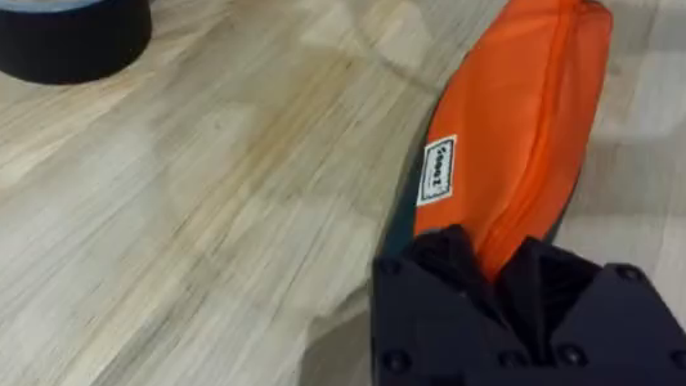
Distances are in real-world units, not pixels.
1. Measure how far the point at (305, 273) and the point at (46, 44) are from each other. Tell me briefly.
About 6.6 inches.
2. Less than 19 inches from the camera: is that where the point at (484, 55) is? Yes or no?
yes
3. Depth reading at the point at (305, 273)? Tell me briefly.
About 9.3 inches from the camera.
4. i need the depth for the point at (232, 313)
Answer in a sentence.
Its depth is about 8.6 inches.
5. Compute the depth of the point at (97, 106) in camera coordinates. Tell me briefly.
Around 10.2 inches.
